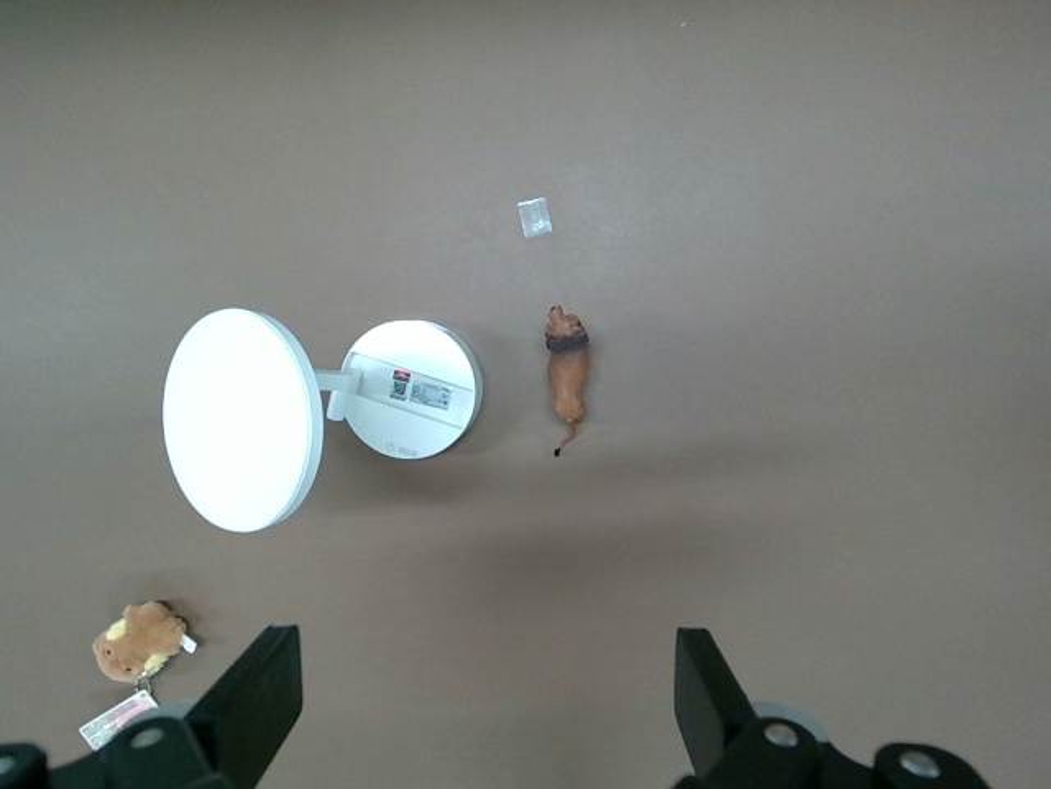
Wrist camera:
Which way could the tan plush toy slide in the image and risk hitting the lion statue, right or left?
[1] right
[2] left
1
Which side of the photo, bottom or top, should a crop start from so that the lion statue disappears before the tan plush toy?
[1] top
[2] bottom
1
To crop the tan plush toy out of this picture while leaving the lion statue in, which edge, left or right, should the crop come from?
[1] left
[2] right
1
